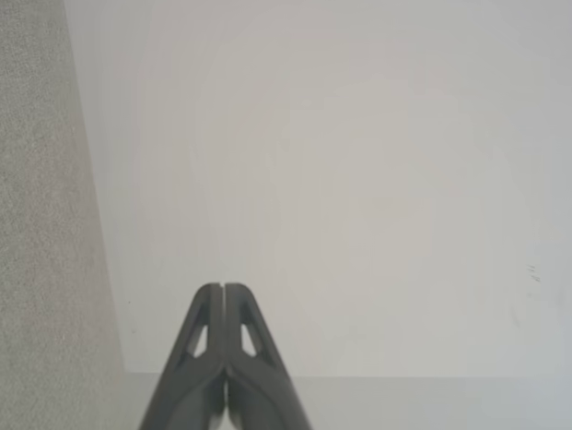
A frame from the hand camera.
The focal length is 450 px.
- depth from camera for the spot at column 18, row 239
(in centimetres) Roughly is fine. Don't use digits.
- twenty-four centimetres
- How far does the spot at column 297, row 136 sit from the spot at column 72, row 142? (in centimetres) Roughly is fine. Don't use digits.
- twenty-eight centimetres
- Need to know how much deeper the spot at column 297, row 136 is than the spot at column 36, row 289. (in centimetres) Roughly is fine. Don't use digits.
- twenty-nine centimetres
